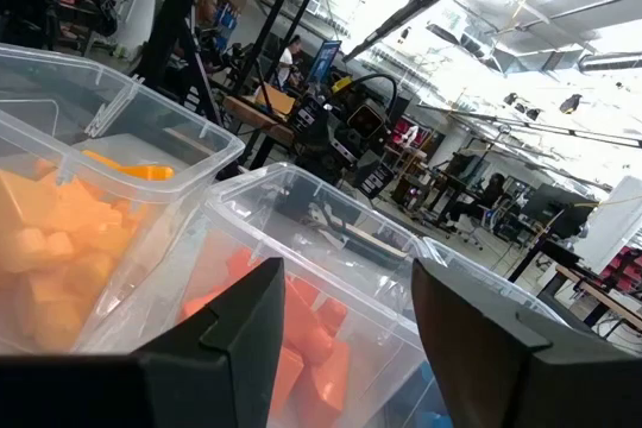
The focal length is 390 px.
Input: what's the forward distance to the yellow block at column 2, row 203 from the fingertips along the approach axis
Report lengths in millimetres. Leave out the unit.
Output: 107
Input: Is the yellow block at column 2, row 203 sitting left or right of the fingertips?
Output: left
